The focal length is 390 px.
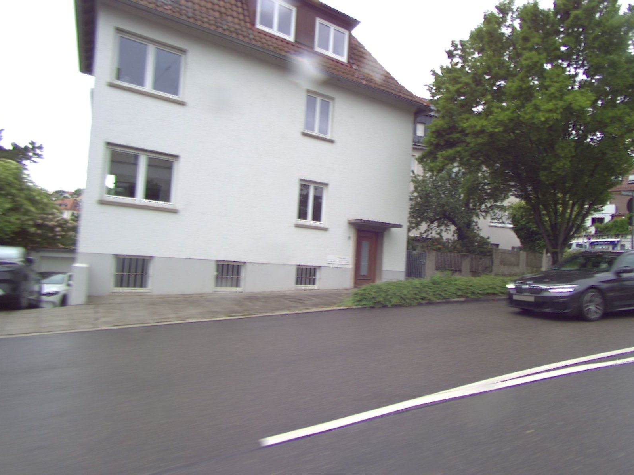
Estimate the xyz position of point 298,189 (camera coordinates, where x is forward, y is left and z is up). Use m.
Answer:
(15.96, 0.73, 1.86)

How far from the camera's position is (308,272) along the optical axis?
1505 centimetres

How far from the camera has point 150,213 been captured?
1105cm

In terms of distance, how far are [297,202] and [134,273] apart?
22.7 ft

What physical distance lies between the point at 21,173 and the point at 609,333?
65.1ft

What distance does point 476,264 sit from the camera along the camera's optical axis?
18.7 metres

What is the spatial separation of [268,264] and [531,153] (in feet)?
36.9

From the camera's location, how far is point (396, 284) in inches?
432

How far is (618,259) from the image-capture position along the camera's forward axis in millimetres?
8871

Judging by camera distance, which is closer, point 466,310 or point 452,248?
point 466,310

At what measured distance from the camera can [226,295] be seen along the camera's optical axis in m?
11.1

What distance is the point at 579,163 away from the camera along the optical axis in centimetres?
1354

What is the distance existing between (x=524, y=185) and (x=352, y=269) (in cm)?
715

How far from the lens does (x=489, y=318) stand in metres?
7.79

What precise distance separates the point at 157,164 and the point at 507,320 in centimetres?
1322

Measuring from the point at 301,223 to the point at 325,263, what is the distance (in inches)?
65.9

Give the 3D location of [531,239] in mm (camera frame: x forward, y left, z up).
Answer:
(23237, -13122, -127)

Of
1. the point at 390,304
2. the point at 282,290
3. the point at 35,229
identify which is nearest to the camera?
the point at 390,304

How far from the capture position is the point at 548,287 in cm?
844

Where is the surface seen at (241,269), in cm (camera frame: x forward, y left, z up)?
(1252, 237, -97)

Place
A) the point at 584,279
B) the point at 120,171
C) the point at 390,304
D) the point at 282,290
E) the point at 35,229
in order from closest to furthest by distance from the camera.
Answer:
the point at 584,279 < the point at 390,304 < the point at 282,290 < the point at 120,171 < the point at 35,229

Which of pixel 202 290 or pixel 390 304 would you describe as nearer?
pixel 390 304

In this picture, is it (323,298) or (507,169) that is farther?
(507,169)
